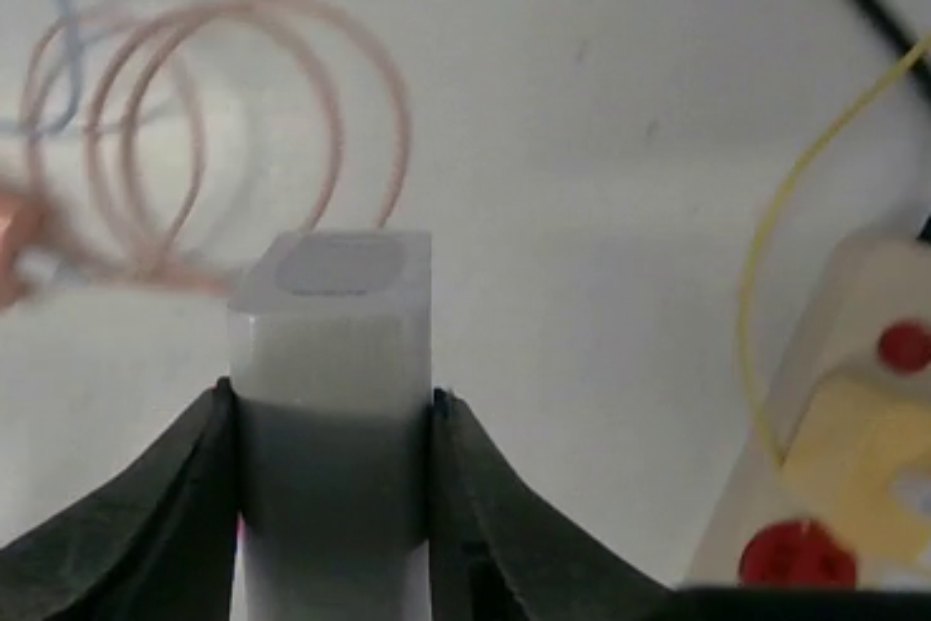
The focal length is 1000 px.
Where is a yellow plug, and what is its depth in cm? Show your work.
Position in the image: (864, 437)
Edges: (841, 540), (902, 398)
Apparent size = sqrt((902 - 841)**2 + (540 - 398)**2) = 155 px
Actual size ~ 4.2 cm
Distance from the camera = focal length * actual size / apparent size = 1000 * 4.2 / 155 = 27.1 cm
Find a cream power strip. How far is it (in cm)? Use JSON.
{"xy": [901, 316], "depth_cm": 30.6}
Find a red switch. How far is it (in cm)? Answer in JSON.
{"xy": [790, 551], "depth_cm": 31.9}
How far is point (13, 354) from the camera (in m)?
0.376
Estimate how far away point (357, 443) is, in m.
0.137
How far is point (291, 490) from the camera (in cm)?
14.0
